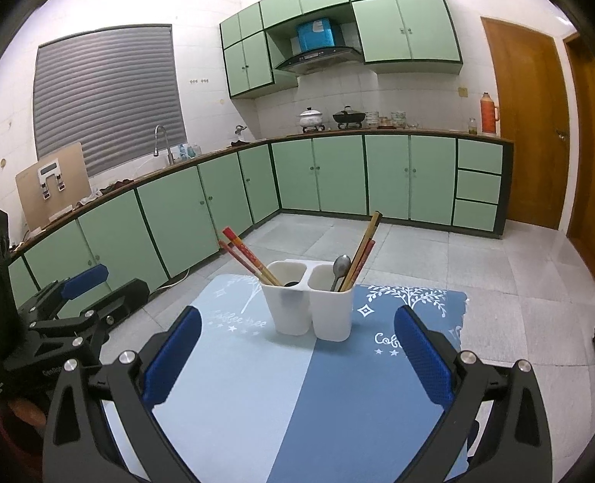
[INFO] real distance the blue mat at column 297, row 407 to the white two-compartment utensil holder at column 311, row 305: 16.4 centimeters.
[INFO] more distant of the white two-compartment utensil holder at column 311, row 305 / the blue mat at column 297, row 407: The white two-compartment utensil holder.
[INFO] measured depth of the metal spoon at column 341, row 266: 38.0 centimeters.
